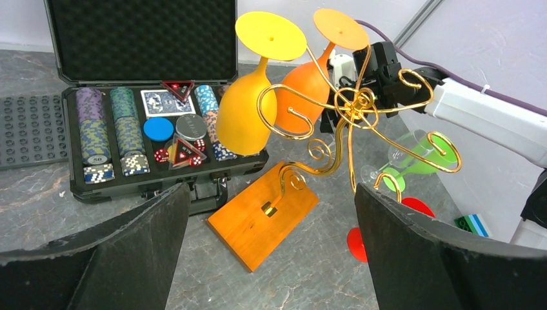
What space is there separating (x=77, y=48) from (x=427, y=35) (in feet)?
3.045

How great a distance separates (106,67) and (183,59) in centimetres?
14.3

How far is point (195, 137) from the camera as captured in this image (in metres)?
0.515

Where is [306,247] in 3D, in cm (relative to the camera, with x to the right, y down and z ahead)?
(5.7, 18.2, 55.1)

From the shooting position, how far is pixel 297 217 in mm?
556

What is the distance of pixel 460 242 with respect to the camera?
0.073 m

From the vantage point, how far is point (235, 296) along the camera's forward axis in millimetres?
456

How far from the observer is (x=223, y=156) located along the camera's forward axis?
51.5cm

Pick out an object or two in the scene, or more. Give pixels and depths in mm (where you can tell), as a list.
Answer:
- green glass (422, 167)
- rack (352, 106): 304 mm

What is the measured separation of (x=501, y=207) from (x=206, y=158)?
2.564ft

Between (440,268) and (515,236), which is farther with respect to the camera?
(515,236)

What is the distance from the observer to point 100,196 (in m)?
0.431

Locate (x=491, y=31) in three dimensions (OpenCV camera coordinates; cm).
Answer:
(56.0, -32.6, 72.2)

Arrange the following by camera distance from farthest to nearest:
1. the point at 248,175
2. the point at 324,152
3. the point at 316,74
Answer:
the point at 324,152 > the point at 248,175 > the point at 316,74

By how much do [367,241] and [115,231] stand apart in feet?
0.336

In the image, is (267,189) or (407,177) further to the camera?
(407,177)

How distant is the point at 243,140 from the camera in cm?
36.4

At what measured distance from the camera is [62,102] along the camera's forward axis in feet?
1.523
